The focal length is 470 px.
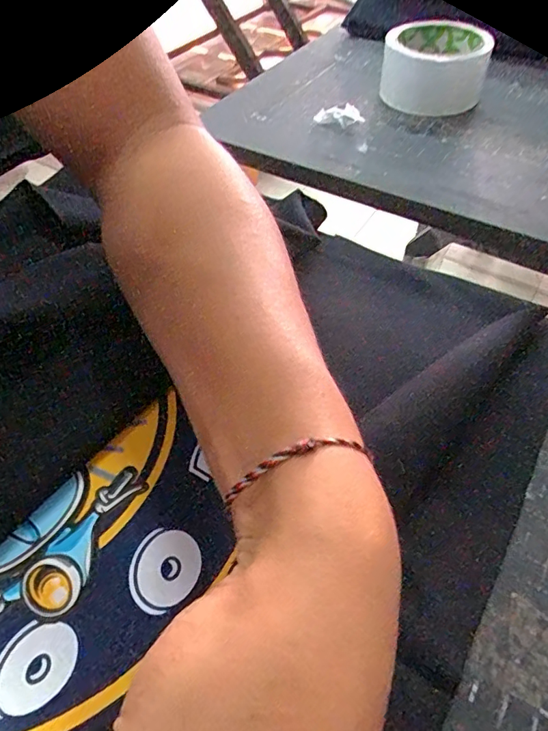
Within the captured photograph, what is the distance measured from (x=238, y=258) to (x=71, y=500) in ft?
0.421

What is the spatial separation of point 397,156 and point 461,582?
1.128 ft

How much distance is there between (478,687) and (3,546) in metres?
0.192

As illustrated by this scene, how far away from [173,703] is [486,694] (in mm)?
124

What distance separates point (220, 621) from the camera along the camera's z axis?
108mm

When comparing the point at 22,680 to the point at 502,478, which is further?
the point at 502,478

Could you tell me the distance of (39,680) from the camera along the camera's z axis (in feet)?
0.546

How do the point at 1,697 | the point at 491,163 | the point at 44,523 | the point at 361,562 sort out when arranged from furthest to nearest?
1. the point at 491,163
2. the point at 44,523
3. the point at 1,697
4. the point at 361,562

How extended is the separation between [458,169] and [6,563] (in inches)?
15.67

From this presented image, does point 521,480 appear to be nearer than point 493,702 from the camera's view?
No

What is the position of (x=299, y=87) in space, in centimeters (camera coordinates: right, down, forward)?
(2.7, -28.8, 49.2)

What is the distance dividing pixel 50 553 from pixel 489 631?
174mm

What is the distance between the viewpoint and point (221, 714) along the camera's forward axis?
96 mm

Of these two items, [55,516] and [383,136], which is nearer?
[55,516]

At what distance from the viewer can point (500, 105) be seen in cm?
50.1

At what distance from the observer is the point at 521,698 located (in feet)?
0.541

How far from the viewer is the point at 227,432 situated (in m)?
0.157

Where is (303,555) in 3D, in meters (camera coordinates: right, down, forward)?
(0.007, 0.044, 0.111)

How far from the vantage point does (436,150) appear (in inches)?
16.18

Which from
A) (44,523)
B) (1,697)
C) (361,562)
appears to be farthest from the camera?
(44,523)

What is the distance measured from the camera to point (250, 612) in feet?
0.348

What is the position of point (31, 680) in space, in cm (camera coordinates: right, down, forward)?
(-8.5, 11.0, 16.6)

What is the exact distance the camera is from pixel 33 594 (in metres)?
0.186
